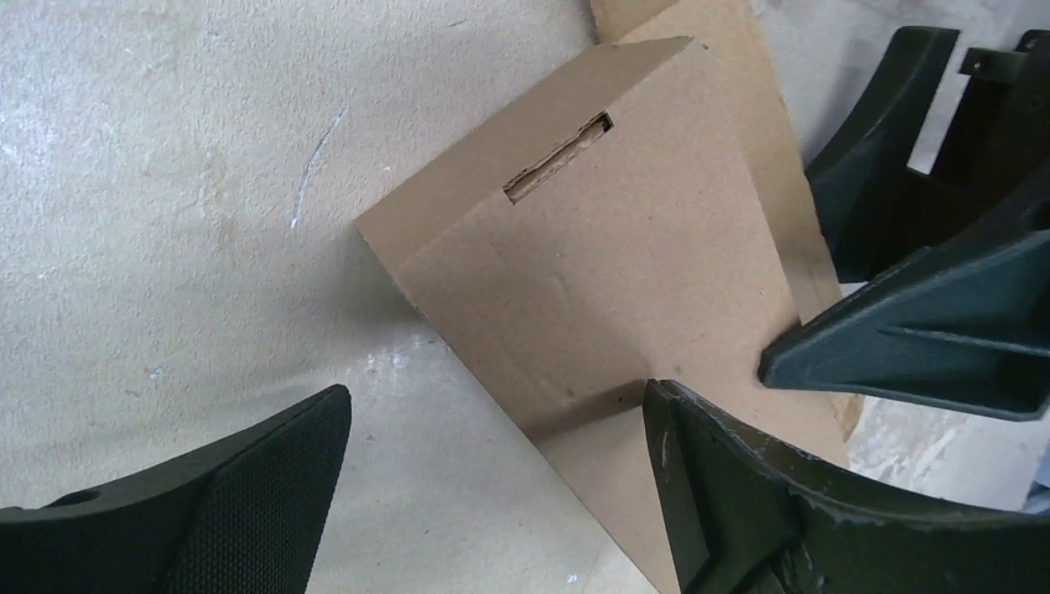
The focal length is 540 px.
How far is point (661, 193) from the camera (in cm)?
13.6
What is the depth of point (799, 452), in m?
0.098
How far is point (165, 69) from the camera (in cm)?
12.6
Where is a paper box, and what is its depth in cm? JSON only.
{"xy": [570, 241], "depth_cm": 13.0}
